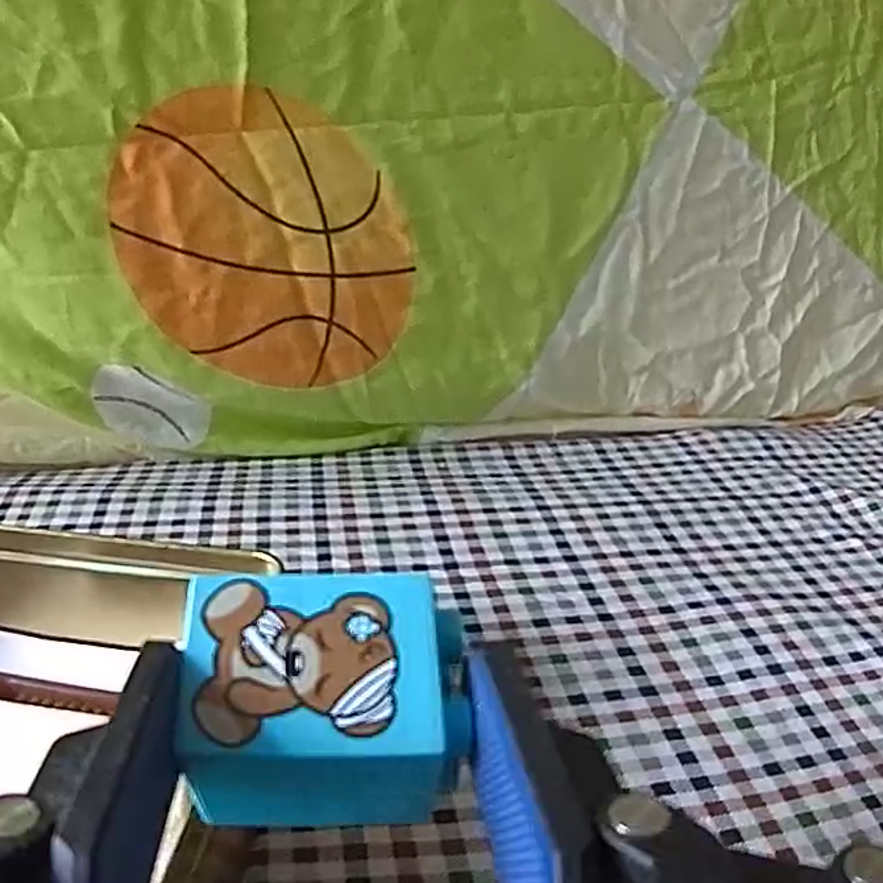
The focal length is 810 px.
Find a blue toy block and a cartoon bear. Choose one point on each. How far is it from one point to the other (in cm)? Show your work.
Blue toy block: at (319, 709), depth ≈ 10.9 cm
Cartoon bear: at (276, 662), depth ≈ 11.5 cm
Difference in the image plane ≈ 0.8 cm
Depth difference = 11.5 - 10.9 = 0.6 cm
Straight-line distance = √(difference in the image plane² + depth difference²) = √(0.8² + 0.6²) = 1.0 cm
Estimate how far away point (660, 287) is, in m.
0.43
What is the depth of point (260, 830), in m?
0.21
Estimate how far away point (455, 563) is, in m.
0.35
